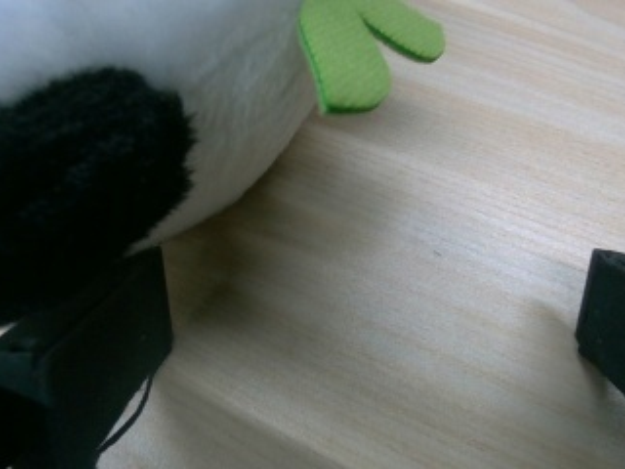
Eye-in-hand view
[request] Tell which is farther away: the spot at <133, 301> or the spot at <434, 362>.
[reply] the spot at <434, 362>
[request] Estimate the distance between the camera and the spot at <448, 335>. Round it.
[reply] about 10 cm
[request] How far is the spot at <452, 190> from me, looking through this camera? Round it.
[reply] about 12 cm
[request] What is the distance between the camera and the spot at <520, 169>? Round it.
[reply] about 12 cm
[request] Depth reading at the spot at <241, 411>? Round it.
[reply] about 10 cm
